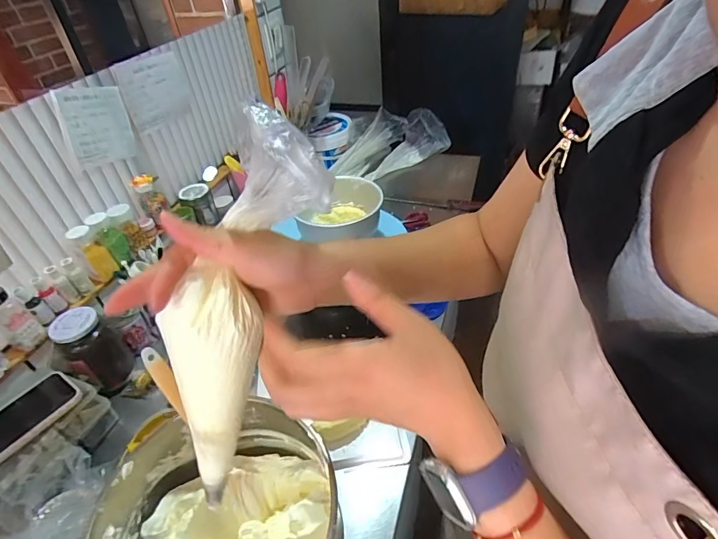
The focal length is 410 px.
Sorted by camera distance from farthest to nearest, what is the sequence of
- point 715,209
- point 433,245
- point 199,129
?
point 199,129
point 433,245
point 715,209

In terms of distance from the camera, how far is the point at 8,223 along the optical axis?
63.6 centimetres

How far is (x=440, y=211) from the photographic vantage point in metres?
1.10

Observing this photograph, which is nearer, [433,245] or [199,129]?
[433,245]

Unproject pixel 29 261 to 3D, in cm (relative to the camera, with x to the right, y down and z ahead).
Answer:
(-53.2, -1.3, 66.8)

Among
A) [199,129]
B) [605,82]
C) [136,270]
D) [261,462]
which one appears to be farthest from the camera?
[199,129]

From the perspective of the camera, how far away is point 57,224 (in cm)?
70.4

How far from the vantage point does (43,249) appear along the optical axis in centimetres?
68.5

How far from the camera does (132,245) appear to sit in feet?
2.69

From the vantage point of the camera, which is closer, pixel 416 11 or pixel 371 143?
pixel 371 143

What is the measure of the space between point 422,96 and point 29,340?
173.3cm

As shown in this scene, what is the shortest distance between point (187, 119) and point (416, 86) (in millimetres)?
1187

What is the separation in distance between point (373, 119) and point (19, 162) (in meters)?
0.89

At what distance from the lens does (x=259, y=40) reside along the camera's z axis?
1147 millimetres

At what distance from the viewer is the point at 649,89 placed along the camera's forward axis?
0.619 feet

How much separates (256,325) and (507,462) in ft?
0.64

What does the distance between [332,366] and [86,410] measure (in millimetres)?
566

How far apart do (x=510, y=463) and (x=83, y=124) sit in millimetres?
826

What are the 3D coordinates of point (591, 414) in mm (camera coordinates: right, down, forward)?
(118, 74, 211)

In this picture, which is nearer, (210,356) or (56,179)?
(210,356)

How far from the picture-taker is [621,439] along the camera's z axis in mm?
190

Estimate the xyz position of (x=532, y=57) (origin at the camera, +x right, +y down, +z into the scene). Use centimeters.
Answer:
(79.1, -96.4, 188.7)

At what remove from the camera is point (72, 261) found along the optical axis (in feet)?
2.38
